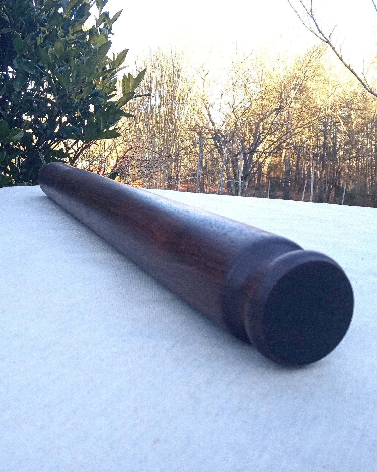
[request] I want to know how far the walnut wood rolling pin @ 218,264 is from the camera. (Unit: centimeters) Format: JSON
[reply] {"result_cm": 39.8}
